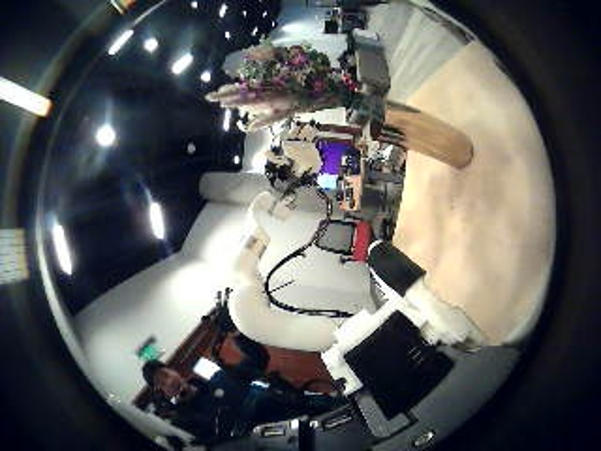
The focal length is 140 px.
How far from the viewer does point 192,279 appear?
5.126 ft

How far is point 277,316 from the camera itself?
1.026 feet

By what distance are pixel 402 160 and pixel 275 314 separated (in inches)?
84.18

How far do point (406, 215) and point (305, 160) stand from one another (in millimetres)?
492

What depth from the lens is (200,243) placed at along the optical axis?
2.028 meters

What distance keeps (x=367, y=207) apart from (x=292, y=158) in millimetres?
2173

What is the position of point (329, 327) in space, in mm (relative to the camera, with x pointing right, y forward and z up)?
(82, 297, -266)

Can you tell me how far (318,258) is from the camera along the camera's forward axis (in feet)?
7.005

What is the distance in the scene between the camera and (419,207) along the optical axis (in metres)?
0.429

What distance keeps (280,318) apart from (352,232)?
66.24 inches

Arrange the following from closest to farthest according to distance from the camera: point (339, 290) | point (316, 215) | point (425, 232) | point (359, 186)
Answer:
point (425, 232)
point (359, 186)
point (339, 290)
point (316, 215)

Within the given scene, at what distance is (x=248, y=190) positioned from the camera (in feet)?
7.680

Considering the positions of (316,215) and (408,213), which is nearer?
(408,213)

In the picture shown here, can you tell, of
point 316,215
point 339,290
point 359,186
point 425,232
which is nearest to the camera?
point 425,232

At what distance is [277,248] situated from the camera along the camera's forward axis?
2.165 m

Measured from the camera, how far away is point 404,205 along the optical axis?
53.3 centimetres

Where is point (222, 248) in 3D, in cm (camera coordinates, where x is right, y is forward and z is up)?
(-113.1, 199.4, -41.8)

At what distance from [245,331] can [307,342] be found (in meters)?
0.154

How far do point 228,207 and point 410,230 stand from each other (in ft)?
8.938

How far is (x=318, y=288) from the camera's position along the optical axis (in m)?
1.828

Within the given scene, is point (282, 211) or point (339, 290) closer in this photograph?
point (282, 211)

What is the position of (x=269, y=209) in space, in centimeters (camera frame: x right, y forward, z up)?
(-10.8, 55.8, 4.8)
